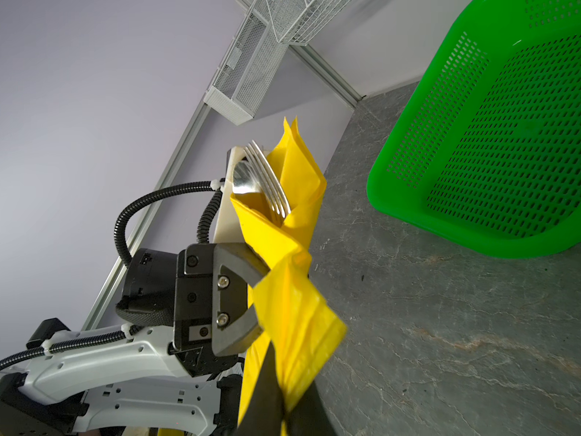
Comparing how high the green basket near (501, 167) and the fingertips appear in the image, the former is higher.
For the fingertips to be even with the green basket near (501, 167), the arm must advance 10.4 in.
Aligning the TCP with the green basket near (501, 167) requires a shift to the right.
